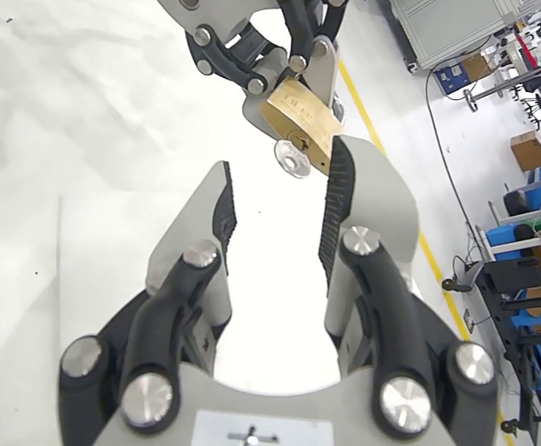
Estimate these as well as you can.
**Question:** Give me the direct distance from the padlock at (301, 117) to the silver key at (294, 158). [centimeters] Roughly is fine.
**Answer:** 2 centimeters.

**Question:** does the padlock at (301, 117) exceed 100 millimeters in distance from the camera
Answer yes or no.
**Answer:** Yes.

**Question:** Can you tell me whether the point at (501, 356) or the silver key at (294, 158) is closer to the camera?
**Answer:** The silver key at (294, 158).

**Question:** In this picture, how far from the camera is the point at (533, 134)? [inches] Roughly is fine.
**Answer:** 190 inches.

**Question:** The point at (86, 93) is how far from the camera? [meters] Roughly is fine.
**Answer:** 0.24 meters.

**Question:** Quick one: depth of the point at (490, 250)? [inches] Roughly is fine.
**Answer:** 107 inches.

